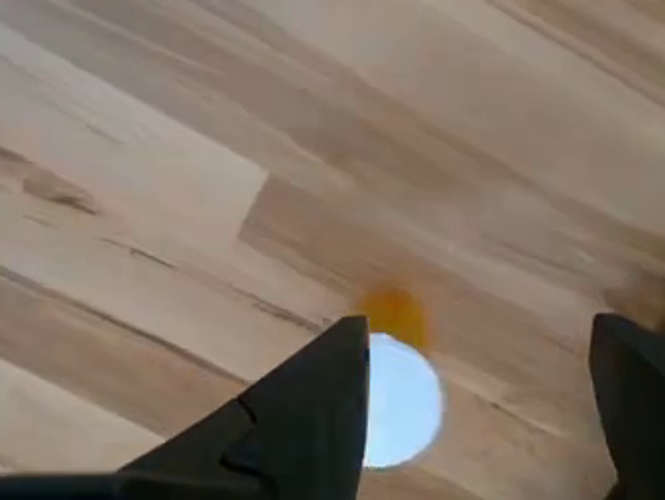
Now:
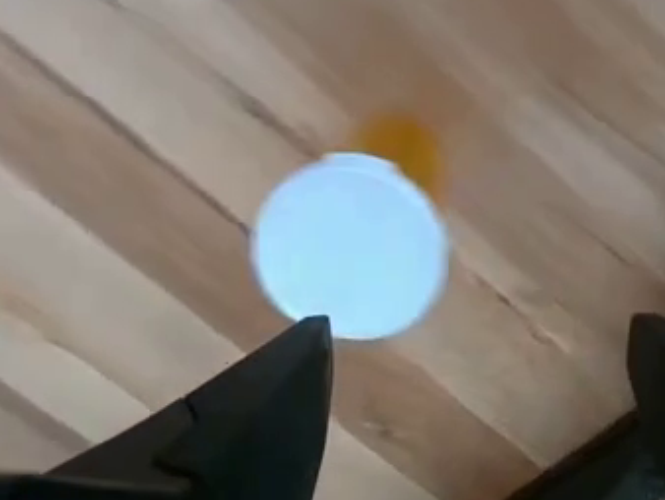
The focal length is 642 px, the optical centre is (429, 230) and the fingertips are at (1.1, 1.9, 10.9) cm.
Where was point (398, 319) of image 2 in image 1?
[420, 439]
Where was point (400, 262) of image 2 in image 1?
[405, 399]
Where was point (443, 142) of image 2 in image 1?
[422, 301]
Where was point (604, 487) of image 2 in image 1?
out of view
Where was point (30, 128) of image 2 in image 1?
[108, 367]
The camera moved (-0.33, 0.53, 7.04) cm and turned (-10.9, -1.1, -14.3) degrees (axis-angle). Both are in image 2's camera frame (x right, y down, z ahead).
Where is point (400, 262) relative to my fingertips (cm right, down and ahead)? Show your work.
Same point in image 1: (405, 399)
Lens distortion: small
Without the rotation = (405, 399) rotated by (10.9, 1.1, 14.3) degrees = (393, 265)
Parallax in x = 393 - 400 = -7 px, too small to triangulate
Depth ≈ 14.8 cm
Right of the camera = (x - centre x) × depth / focal length = (400 - 429) × 14.8 / 642 = -0.7 cm
Down from the camera = (y - centre y) × depth / focal length = (262 - 230) × 14.8 / 642 = 0.7 cm
From the fingertips = (right, down, depth) - fingertips = (-0.7, 0.7, 14.8) - (1.1, 1.9, 10.9) = (-1.8, -1.2, 3.9) cm
If I closed now, would that point be between the fingertips? no
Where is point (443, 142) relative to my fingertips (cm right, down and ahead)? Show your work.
Same point in image 1: (422, 301)
Lens distortion: small
Without the rotation = (422, 301) rotated by (10.9, 1.1, 14.3) degrees = (432, 177)
Parallax in y = 177 - 142 = 35 px
Pixels from centre = 177 - 230 = -53 px
Depth = (focal length × move down - pixels from centre × move ahead) / parallax = (642 × 0.53 - (-53) × 7.04) / 35 = (340.26 - (-373.12)) / 35 = 713.38 / 35 = 20.4 cm
Right of the camera = (x - centre x) × depth / focal length = (443 - 429) × 20.4 / 642 = 0.4 cm
Down from the camera = (y - centre y) × depth / focal length = (142 - 230) × 20.4 / 642 = -2.8 cm
From the fingertips = (right, down, depth) - fingertips = (0.4, -2.8, 20.4) - (1.1, 1.9, 10.9) = (-0.7, -4.7, 9.5) cm
If I closed now, would that point be between the fingertips? no
